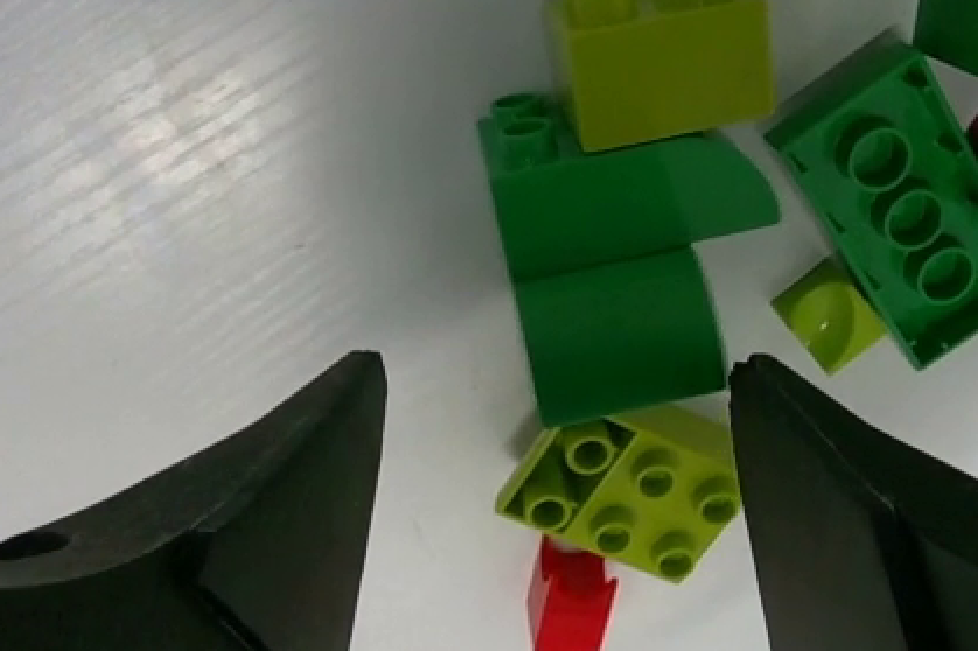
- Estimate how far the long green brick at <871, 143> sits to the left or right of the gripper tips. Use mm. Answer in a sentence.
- To line the gripper up with the long green brick at <871, 143>, it needs to move 62 mm to the right.
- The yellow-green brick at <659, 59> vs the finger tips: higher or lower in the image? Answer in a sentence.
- The yellow-green brick at <659, 59> is higher in the image.
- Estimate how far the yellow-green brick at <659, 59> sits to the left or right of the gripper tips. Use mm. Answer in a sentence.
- To line the gripper up with the yellow-green brick at <659, 59>, it needs to move 17 mm to the right.
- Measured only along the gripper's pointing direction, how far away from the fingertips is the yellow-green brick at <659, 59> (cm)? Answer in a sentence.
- Projected onto the approach axis, the distance from the fingertips to the yellow-green brick at <659, 59> comes to 3.4 cm.
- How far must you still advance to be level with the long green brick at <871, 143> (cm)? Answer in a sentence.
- Looking down the gripper's axis, the fingertips are behind the long green brick at <871, 143> by 5.0 cm.
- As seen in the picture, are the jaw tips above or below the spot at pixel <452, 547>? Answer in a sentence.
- The jaw tips appear above the spot at pixel <452, 547> in the picture.
